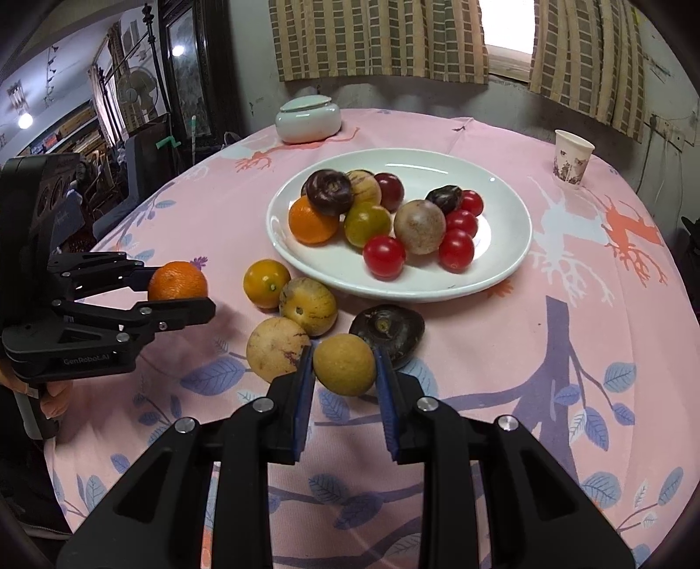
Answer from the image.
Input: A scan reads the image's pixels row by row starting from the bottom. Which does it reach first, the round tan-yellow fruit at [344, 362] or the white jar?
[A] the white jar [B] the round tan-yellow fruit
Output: B
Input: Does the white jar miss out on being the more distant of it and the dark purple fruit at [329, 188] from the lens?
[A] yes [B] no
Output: B
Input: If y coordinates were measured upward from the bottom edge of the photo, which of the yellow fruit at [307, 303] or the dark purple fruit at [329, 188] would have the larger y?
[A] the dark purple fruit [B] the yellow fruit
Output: A
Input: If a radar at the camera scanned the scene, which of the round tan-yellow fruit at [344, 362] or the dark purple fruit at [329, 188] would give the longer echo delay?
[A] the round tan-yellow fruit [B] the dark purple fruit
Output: B
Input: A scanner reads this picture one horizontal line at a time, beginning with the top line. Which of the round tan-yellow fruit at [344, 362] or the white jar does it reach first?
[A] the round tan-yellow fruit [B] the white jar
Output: B
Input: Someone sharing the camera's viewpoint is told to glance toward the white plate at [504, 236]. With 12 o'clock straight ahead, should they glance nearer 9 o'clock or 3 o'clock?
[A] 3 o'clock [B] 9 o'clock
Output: A
